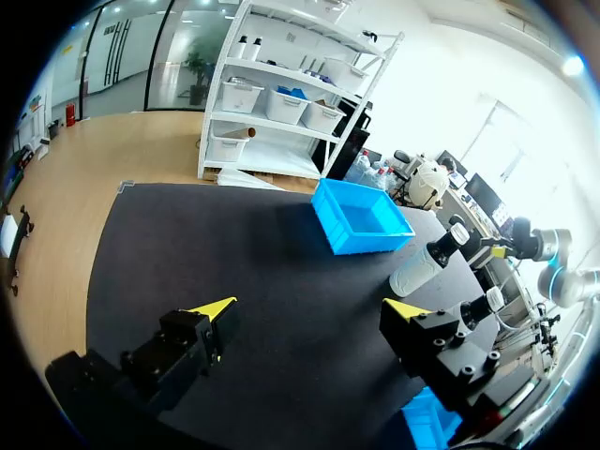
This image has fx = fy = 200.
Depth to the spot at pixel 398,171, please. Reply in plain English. 2.17 m, roughly.
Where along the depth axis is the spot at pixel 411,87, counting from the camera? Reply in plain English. Roughly 1.63 m.
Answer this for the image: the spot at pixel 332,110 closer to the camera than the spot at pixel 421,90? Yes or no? Yes
